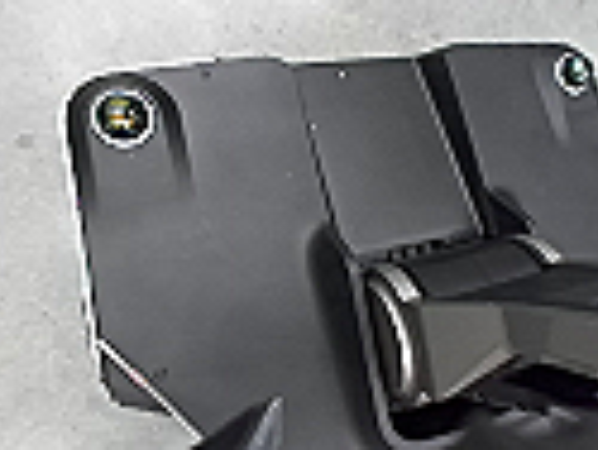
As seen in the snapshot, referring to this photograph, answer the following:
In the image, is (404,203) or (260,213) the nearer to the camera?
(260,213)

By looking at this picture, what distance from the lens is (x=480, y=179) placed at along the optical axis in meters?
0.497

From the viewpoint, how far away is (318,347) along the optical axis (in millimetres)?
411

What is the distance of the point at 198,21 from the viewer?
2.455ft

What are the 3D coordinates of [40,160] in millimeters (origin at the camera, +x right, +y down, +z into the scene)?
(-379, -96, 680)

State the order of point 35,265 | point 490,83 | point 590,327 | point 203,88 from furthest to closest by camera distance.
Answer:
point 35,265, point 490,83, point 203,88, point 590,327

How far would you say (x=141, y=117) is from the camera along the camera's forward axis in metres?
0.421

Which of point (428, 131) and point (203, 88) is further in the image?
point (428, 131)

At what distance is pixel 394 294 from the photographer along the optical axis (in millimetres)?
363

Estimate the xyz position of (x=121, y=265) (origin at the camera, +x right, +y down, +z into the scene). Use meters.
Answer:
(-0.158, 0.037, 0.407)

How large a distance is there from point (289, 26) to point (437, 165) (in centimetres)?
42.5

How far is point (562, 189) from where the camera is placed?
509mm

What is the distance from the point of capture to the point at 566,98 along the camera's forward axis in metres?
0.535

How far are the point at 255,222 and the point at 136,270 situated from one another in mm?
116

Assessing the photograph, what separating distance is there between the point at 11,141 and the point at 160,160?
1.249ft

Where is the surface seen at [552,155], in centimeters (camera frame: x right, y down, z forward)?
(31.7, -8.7, 51.6)

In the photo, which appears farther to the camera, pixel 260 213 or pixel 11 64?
pixel 11 64

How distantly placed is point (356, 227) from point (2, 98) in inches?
22.21

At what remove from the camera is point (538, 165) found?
509 millimetres

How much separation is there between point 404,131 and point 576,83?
0.784ft

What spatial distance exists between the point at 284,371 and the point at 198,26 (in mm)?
600

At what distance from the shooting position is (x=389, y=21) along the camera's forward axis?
0.821m

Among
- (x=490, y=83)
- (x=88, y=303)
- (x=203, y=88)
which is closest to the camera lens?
(x=88, y=303)
